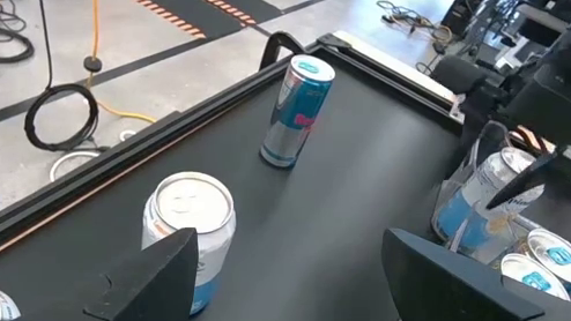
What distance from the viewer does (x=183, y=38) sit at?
96.10 inches

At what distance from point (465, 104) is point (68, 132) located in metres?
1.593

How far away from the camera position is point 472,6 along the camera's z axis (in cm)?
376.1

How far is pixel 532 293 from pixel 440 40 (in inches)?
161.34

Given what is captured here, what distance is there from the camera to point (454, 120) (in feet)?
2.369

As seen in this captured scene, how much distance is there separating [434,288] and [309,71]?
36.6cm

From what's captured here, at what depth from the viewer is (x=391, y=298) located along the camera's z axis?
0.401 meters

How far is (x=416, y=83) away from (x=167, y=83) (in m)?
1.569

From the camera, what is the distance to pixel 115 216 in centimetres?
37.1

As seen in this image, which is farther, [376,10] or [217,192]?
[376,10]

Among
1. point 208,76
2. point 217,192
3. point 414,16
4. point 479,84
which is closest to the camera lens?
point 217,192

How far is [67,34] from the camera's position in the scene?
209.8 cm

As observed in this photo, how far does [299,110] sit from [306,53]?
0.333 meters

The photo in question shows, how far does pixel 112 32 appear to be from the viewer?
225.3 centimetres

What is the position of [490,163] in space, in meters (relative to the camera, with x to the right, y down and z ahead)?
(0.224, 0.004, 0.424)

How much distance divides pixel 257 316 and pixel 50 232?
21.1 centimetres

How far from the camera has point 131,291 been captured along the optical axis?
2.50 inches

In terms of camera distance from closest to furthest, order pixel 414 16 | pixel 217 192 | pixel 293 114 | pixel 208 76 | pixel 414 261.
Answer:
pixel 414 261
pixel 217 192
pixel 293 114
pixel 208 76
pixel 414 16

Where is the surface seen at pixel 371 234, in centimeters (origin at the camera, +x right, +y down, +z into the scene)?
(10.4, 9.2, 46.1)

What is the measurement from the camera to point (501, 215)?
39.4 centimetres

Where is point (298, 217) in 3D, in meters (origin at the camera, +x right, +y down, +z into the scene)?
(0.015, 0.069, 0.447)

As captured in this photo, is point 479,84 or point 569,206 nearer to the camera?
point 479,84
